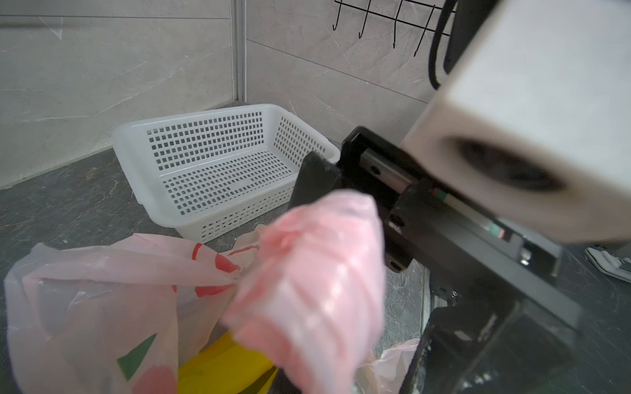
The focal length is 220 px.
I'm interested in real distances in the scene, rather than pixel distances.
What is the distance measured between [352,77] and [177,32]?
49.9 centimetres

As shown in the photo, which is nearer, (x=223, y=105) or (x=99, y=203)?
(x=99, y=203)

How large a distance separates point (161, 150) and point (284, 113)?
28.7cm

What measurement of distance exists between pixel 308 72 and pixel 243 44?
25.8cm

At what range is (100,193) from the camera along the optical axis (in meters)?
0.408

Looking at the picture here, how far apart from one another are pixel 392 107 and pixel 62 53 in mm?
763

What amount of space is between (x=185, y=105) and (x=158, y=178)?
32.1 centimetres

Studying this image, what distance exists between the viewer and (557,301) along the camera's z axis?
67 mm

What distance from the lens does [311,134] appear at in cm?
52.9

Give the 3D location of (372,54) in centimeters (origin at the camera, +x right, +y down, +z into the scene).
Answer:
(16.6, -36.2, 63.6)

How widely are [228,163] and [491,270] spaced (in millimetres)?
548

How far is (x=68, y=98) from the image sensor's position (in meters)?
0.435

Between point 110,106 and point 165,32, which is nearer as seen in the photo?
point 110,106

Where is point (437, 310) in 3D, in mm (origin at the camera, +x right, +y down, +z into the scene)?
(47, 44, 84)

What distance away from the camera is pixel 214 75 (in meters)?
0.742

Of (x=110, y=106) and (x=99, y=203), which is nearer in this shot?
(x=99, y=203)

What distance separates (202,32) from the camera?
651mm

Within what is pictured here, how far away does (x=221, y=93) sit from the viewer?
2.618 ft

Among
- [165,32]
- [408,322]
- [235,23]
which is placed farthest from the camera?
[235,23]

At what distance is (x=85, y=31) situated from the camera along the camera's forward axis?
42.8 centimetres

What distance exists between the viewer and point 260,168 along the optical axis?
21.84 inches

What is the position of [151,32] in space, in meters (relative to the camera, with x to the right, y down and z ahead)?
(-0.396, -0.352, 0.533)

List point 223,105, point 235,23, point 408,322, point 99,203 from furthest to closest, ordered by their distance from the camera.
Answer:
point 223,105 → point 235,23 → point 99,203 → point 408,322
